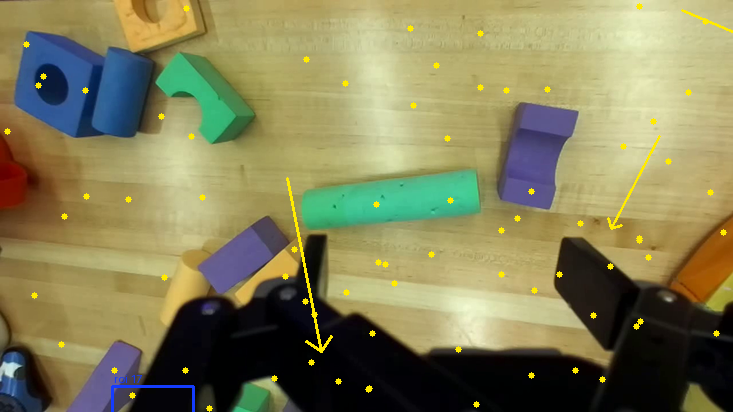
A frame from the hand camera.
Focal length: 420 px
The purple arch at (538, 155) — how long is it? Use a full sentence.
Tip to tip, the purple arch at (538, 155) measures about 0.075 m.
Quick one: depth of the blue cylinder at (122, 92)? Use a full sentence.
Relative to the camera, the blue cylinder at (122, 92) sits at a depth of 0.393 m.
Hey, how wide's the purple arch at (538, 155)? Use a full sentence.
To grasp the purple arch at (538, 155), the gripper must open about 0.041 m.
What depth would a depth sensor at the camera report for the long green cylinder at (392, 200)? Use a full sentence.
Measured from the camera, the long green cylinder at (392, 200) is 0.354 m away.
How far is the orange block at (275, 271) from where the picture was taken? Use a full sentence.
The depth of the orange block at (275, 271) is 0.392 m.
